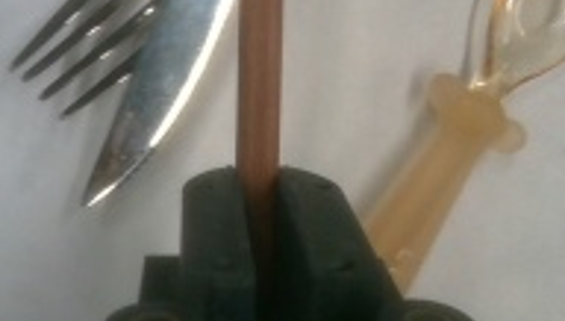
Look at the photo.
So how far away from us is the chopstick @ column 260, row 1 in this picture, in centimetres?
Somewhere near 8.5 cm.
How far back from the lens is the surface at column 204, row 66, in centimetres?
It's about 14.9 cm away.
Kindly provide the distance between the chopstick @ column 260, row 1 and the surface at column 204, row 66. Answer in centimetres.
Around 6.6 cm.
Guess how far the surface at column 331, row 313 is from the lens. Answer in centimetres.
The depth is 6.8 cm.
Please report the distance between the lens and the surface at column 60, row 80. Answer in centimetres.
It's roughly 13.8 cm from the lens.
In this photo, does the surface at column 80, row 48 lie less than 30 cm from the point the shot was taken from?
yes
